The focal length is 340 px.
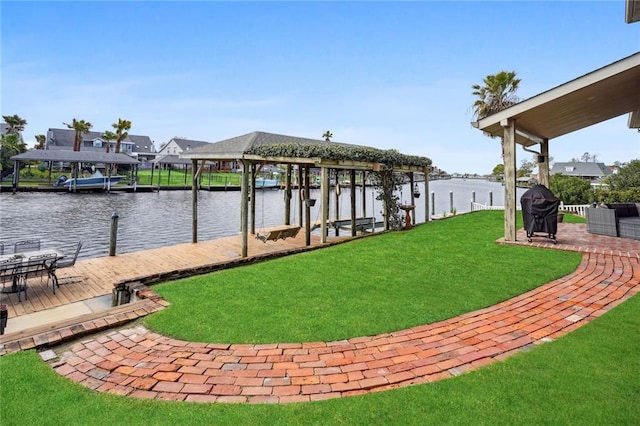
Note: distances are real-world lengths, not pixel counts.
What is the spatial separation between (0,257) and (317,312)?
5.96 m

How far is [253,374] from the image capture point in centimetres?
312

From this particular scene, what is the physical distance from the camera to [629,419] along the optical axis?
232cm

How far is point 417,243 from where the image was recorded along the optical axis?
930 cm

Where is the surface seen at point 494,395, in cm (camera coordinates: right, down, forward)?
(137, 143, 265)

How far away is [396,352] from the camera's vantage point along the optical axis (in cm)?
347

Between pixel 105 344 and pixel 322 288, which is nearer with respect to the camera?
pixel 105 344

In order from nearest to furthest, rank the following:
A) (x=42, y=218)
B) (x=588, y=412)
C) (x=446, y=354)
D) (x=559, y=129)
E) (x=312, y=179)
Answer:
(x=588, y=412), (x=446, y=354), (x=559, y=129), (x=42, y=218), (x=312, y=179)

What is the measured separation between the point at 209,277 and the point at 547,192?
819 cm

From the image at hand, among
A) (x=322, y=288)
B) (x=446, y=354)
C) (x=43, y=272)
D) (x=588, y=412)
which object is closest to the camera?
(x=588, y=412)

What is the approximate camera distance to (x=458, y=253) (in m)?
7.82

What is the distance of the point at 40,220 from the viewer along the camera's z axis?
56.5 feet

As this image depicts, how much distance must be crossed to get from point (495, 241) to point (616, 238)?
3186mm

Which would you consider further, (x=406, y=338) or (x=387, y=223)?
(x=387, y=223)

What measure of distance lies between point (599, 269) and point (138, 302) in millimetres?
7971

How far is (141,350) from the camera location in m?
3.66

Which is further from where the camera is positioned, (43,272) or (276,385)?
(43,272)

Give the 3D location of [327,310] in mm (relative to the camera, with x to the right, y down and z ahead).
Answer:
(102, 1330, 4602)

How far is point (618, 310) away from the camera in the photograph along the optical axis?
430 cm

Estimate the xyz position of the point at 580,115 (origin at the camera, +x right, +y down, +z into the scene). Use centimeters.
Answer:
(756, -283, 980)

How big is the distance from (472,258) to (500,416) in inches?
210

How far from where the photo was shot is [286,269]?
22.6 ft

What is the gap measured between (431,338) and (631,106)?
10.5 meters
